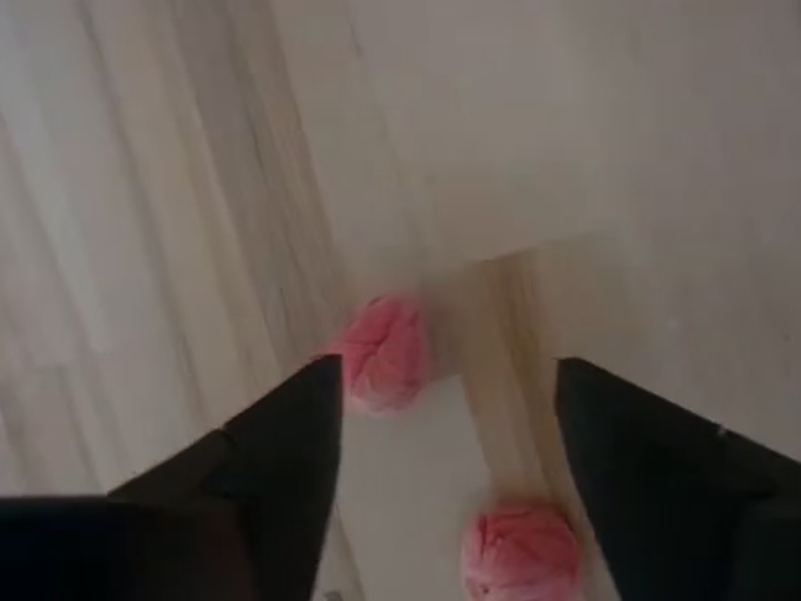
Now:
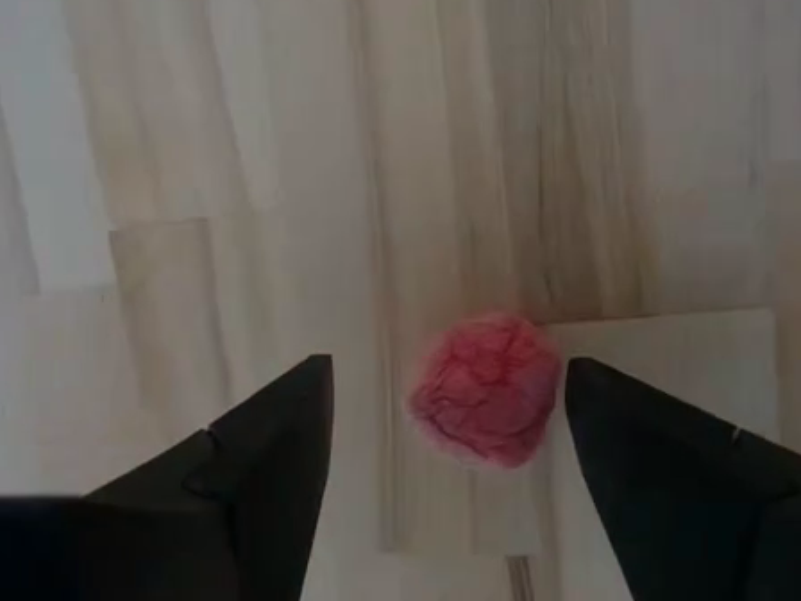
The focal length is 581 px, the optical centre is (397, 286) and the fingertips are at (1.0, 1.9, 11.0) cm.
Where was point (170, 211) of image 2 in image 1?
[35, 365]
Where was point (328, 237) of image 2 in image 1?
[150, 366]
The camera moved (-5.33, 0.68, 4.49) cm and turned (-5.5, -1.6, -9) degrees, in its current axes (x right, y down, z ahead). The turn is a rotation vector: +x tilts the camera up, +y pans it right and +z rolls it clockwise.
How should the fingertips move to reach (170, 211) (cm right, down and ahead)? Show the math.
Match in image 1: (35, 365)
Lens distortion: small
With the camera's turn undone = (35, 365) rotated by (5.5, 1.6, 9) degrees = (55, 253)
Parallax in x = 55 - 170 = -115 px
Pixels from centre = 55 - 397 = -342 px
Depth = (focal length · move right - pixels from centre · move ahead) / parallax = (581 · (-5.33) - (-342) · 4.49) / (-115) = (-3096.73 - (-1535.58)) / (-115) = -1561.15 / (-115) = 13.6 cm
Right of the camera = (x - centre x) · depth / focal length = (170 - 397) · 13.6 / 581 = -5.3 cm
Down from the camera = (y - centre y) · depth / focal length = (211 - 286) · 13.6 / 581 = -1.8 cm
Offset = (right, down, depth) - fingertips = (-5.3, -1.8, 13.6) - (1.0, 1.9, 11.0) = (-6.3, -3.7, 2.6) cm
Would the fingertips close on that exact spot? no
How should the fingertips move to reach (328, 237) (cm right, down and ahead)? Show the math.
Match in image 1: (150, 366)
Lens distortion: small
With the camera's turn undone = (150, 366) rotated by (5.5, 1.6, 9) degrees = (165, 272)
Parallax in x = 165 - 328 = -163 px
Pixels from centre = 165 - 397 = -232 px
Depth = (focal length · move right - pixels from centre · move ahead) / parallax = (581 · (-5.33) - (-232) · 4.49) / (-163) = (-3096.73 - (-1041.68)) / (-163) = -2055.05 / (-163) = 12.6 cm
Right of the camera = (x - centre x) · depth / focal length = (328 - 397) · 12.6 / 581 = -1.5 cm
Down from the camera = (y - centre y) · depth / focal length = (237 - 286) · 12.6 / 581 = -1.1 cm
Offset = (right, down, depth) - fingertips = (-1.5, -1.1, 12.6) - (1.0, 1.9, 11.0) = (-2.5, -3.0, 1.6) cm
Would the fingertips close on that exact spot? no
